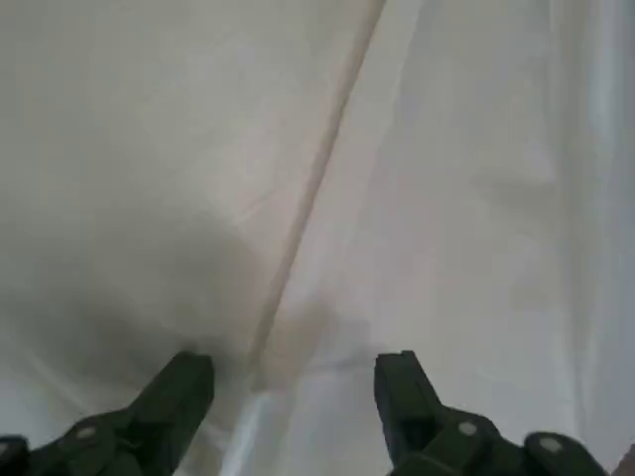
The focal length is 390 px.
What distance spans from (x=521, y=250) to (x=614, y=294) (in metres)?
0.077

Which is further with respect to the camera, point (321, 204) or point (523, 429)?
point (523, 429)

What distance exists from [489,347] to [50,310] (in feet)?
0.642

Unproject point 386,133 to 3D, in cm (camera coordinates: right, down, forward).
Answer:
(2.9, -4.7, 16.7)

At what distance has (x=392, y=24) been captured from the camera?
0.162 metres

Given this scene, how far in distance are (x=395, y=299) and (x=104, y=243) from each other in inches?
4.81

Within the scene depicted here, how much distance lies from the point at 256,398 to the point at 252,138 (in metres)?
0.107

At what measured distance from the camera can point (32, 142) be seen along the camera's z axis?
0.424 feet

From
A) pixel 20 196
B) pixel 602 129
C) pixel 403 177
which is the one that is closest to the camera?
pixel 20 196

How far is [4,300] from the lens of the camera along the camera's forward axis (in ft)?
0.431

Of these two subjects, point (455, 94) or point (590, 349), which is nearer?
point (455, 94)

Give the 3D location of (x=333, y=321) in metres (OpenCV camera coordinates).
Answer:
(0.006, 0.035, 0.169)

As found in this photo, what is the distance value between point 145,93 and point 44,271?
73mm

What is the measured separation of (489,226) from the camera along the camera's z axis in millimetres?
188

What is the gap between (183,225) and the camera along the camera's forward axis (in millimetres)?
146

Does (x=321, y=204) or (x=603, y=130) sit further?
(x=603, y=130)

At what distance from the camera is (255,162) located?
0.499ft

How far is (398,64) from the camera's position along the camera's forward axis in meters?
0.165

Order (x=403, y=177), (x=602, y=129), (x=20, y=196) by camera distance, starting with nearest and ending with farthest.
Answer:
(x=20, y=196), (x=403, y=177), (x=602, y=129)

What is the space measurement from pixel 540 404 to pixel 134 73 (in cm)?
25.3

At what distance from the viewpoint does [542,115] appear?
190 mm

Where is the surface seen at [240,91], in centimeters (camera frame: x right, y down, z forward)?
(-3.1, -5.8, 14.8)

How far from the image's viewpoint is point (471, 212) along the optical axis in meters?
0.184
